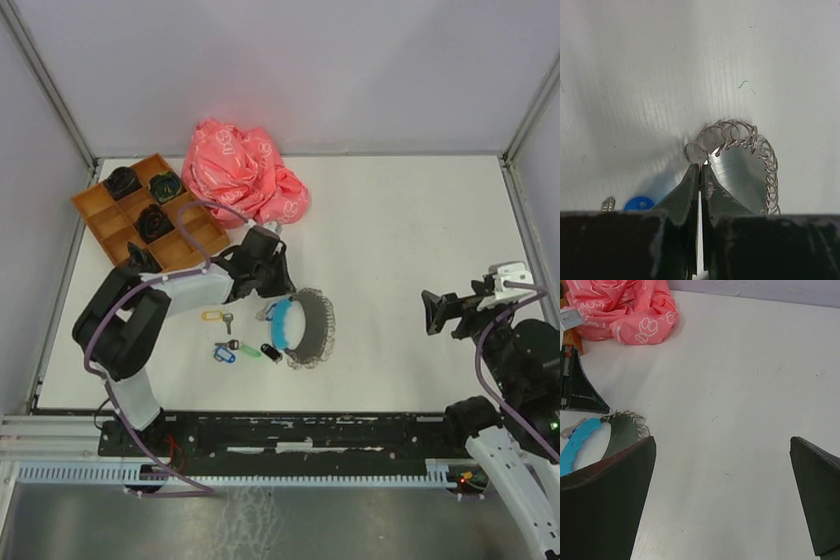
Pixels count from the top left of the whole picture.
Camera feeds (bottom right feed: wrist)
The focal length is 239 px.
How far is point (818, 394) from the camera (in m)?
0.473
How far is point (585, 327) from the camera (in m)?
0.532
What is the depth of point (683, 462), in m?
0.410
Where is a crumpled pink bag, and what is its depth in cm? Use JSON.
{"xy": [621, 301], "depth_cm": 58.6}
